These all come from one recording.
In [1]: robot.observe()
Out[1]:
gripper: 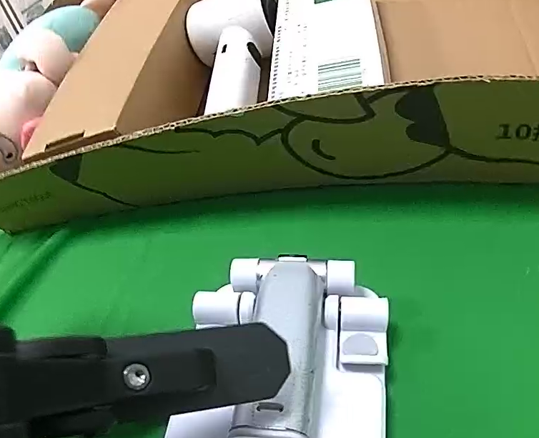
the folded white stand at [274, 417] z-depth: 106 millimetres.
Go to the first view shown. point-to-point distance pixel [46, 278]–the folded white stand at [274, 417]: 204 millimetres.
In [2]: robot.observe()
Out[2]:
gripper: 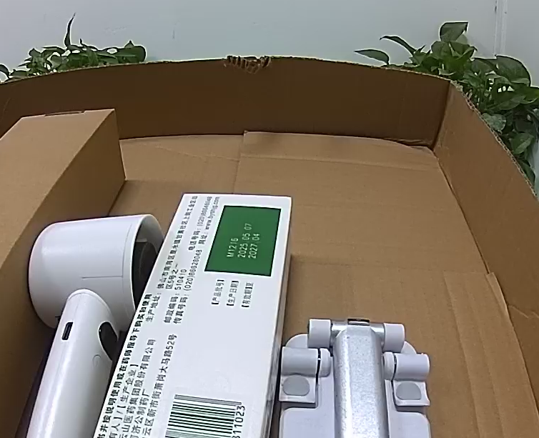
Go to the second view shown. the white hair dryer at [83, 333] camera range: 166 millimetres.
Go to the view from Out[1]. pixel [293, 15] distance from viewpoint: 260 millimetres.
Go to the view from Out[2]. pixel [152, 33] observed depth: 1114 millimetres.
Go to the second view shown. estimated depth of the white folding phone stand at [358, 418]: 151 millimetres.
